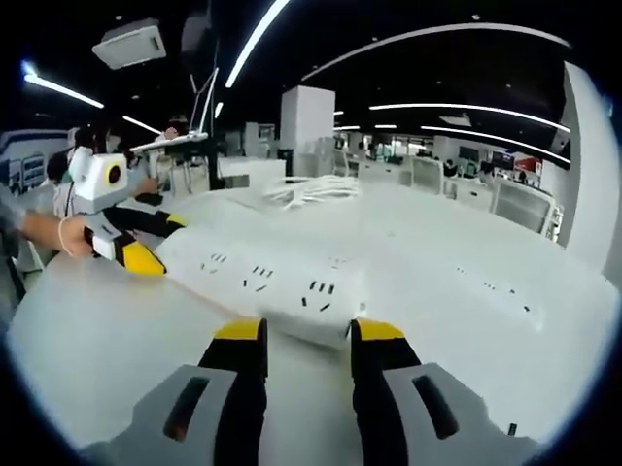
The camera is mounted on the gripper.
In camera coordinates, the spot at (328,132) has a depth of 4101 mm.
Straight-line distance, the spot at (153,217) to the spot at (456,226): 537 mm.
The spot at (277,334) has a depth from the camera of 130 mm.
